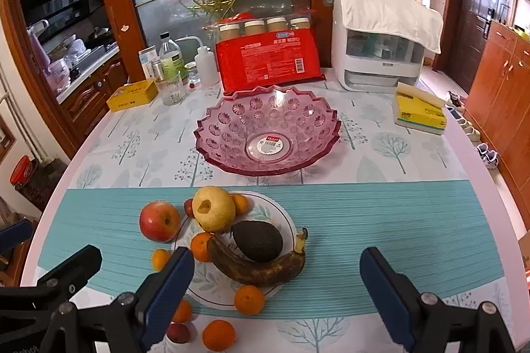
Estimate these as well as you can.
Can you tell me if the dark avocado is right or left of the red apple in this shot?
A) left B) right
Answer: B
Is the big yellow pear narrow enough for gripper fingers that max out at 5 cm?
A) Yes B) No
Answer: B
